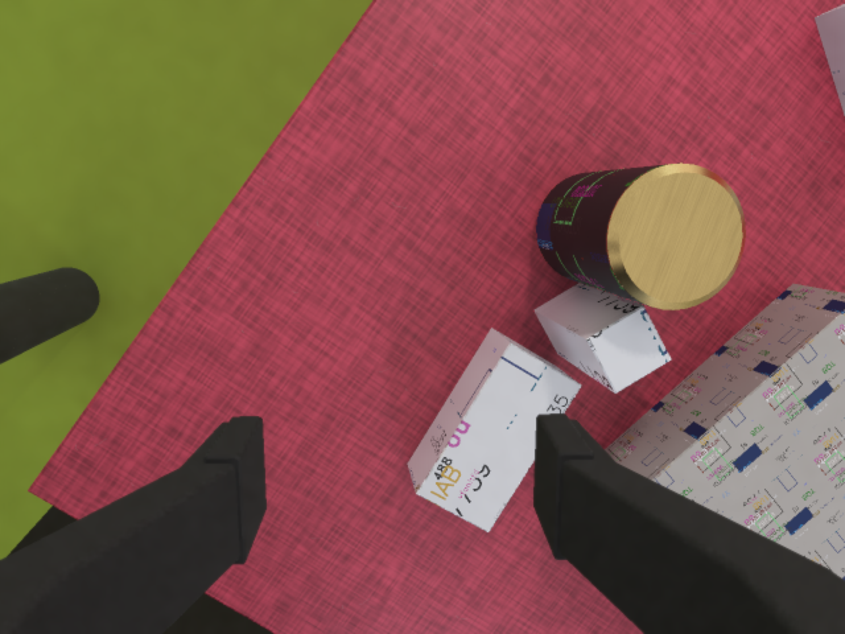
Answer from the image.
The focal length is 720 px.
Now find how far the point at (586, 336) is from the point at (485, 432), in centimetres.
9

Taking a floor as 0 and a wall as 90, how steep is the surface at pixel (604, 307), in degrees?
90

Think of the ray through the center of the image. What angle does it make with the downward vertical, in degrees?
12

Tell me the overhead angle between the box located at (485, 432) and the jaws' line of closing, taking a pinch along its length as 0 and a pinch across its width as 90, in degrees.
59

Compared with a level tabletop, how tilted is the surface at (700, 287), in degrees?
1

